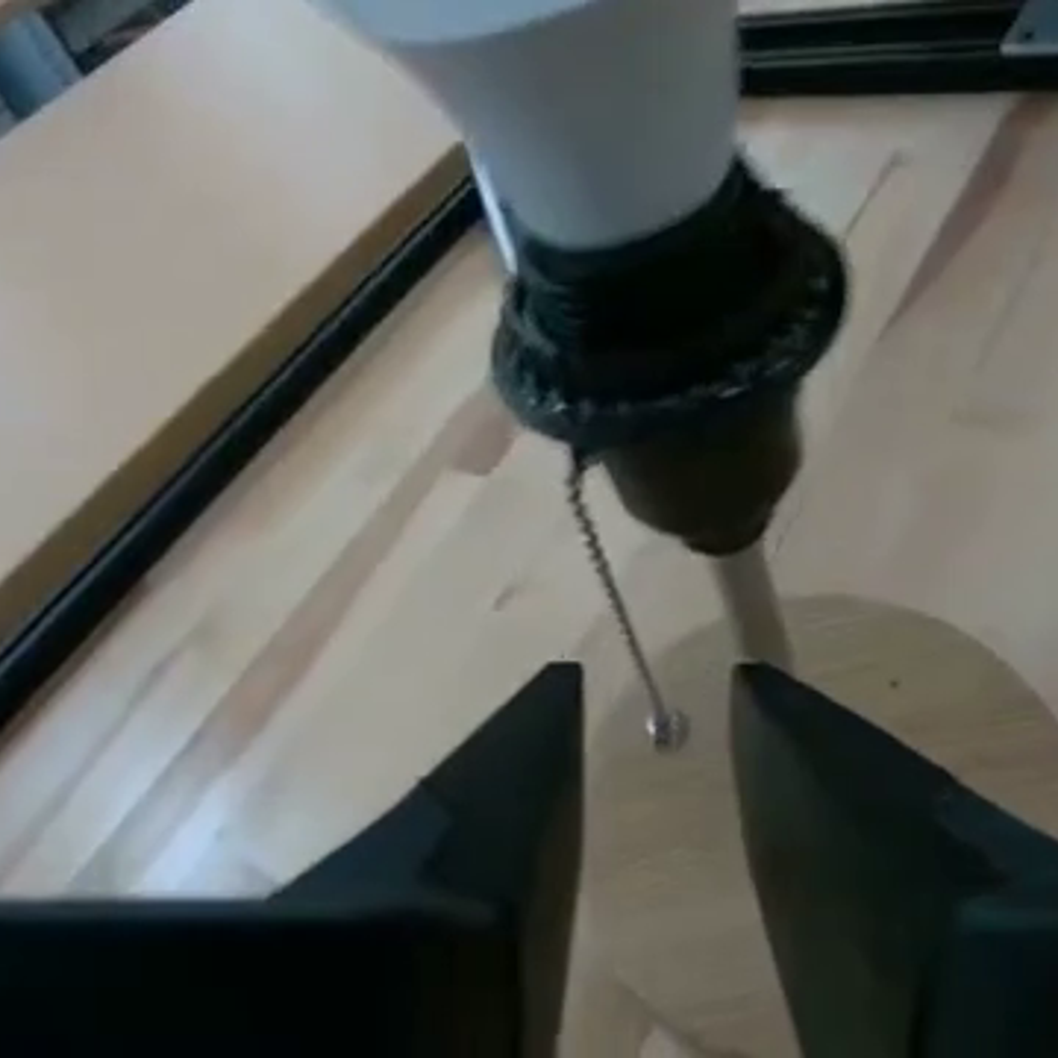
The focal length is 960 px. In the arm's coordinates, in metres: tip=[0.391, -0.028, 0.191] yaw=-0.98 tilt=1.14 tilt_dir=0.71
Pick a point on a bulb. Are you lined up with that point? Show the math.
Bulb: at (586, 86)
Going straight down, the gripper lands: below the image
Gap right in the image: about 0.005 m
Gap up in the image: about 0.052 m
Image right, in the arm's axes = (cos(yaw), sin(yaw)) = (cos(-0.98), sin(-0.98)) = (0.557, -0.830)
Image up, in the arm's axes = (-sin(yaw), cos(yaw)) = (0.830, 0.557)
Move = gap right * image right + gap up * image up = 0.005 * (0.557, -0.830) + 0.052 * (0.830, 0.557) = (0.046, 0.025) m
Target = tip + move = (0.391, -0.028) + (0.046, 0.025) = (0.437, -0.003) m
Length of the move = sqrt(0.046^2 + 0.025^2) = 0.052 m
Lined up (within 0.02 m)? 0.052 >= 0.02, so no
